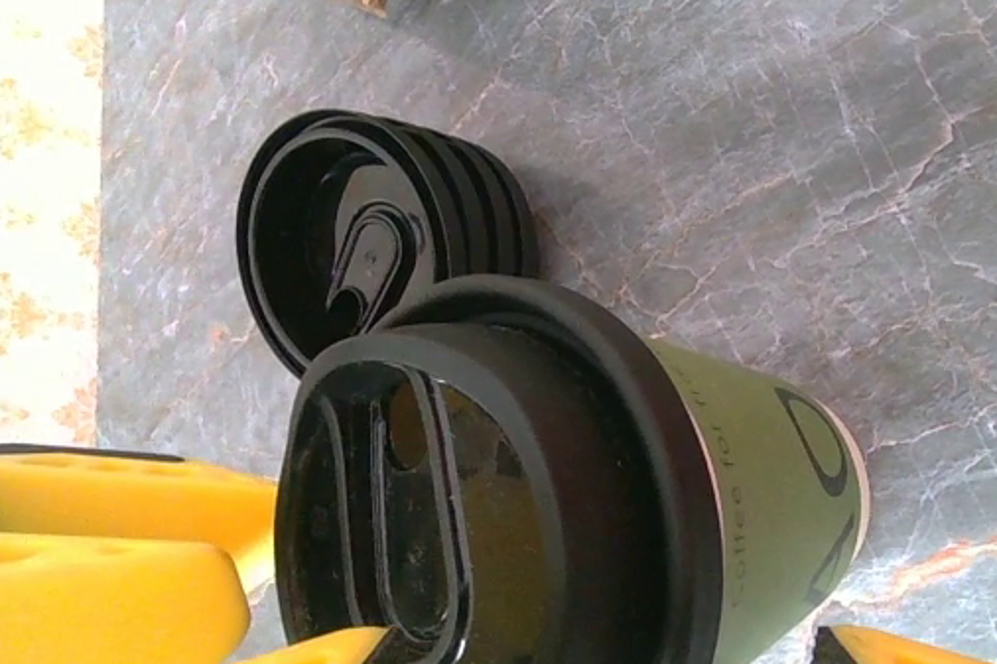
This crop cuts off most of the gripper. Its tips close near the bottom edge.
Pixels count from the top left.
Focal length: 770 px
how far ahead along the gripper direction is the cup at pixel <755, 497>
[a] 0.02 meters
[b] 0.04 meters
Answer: b
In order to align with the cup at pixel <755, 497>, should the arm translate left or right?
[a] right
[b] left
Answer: a
